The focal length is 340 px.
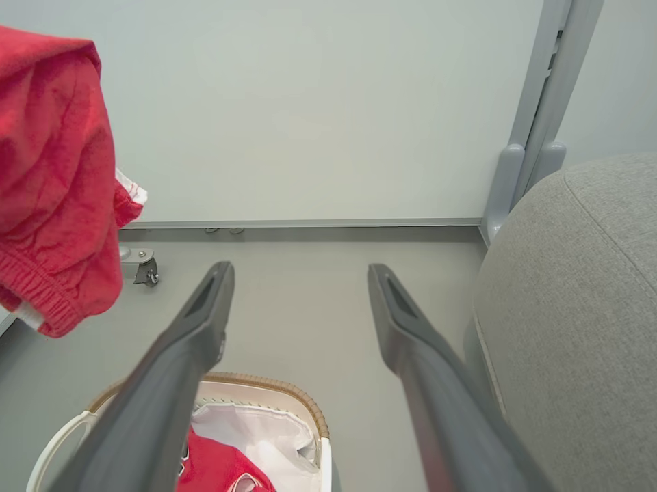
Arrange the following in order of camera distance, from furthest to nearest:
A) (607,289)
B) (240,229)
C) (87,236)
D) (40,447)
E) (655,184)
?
1. (240,229)
2. (40,447)
3. (655,184)
4. (607,289)
5. (87,236)

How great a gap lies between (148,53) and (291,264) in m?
0.49

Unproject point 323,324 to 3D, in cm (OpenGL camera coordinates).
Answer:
(-1.0, -14.7, -63.0)

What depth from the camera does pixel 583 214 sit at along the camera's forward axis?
1.065ft

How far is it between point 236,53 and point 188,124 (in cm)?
16.7

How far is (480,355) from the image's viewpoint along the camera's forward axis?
22.26 inches

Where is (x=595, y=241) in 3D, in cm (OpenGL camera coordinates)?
(22.2, 0.4, -30.2)

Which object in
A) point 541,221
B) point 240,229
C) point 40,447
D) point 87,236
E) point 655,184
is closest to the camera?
point 87,236

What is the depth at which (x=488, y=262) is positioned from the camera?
46.3cm

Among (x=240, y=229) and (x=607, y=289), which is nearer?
(x=607, y=289)

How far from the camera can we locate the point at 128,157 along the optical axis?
675mm

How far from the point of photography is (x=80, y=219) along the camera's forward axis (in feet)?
0.55

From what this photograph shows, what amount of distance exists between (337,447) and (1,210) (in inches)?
18.81

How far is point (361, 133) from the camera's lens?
2.046ft

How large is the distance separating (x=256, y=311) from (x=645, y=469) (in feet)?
1.83

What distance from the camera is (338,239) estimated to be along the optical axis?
81.5 centimetres

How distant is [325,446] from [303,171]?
0.49m

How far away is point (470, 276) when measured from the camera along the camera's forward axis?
0.70 metres

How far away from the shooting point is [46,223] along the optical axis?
0.16 metres

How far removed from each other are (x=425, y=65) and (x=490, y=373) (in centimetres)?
45.9

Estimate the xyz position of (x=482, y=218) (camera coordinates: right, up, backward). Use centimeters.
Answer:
(30.9, 5.6, -72.2)

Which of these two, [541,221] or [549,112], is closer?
[541,221]

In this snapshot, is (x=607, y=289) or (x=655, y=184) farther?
(x=655, y=184)
